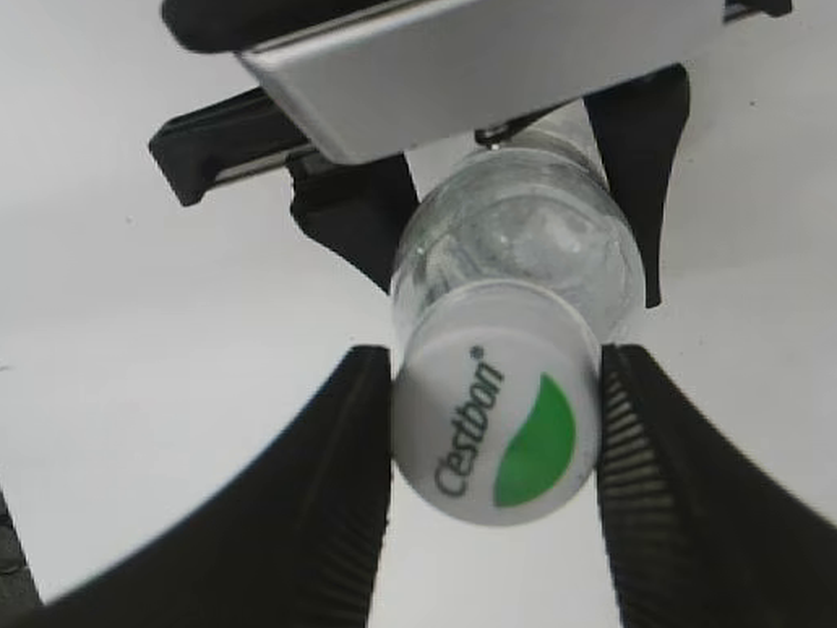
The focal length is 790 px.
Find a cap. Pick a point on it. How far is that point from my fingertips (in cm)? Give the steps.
Where the fingertips would meet: pixel (498, 405), depth: about 12.1 cm
Cap: pixel (493, 427), depth: about 11.7 cm
Ahead = object depth - fingertip depth = 11.7 - 12.1 = -0.4 cm
Right of the fingertips: about -0.1 cm
Down from the fingertips: about 0.2 cm
Straight-line distance = sqrt(ahead^2 + right^2 + down^2) = sqrt((-0.4)^2 + (-0.1)^2 + 0.2^2) = 0.5 cm
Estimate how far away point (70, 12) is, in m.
0.298
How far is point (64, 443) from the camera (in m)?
0.312
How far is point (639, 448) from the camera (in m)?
0.094
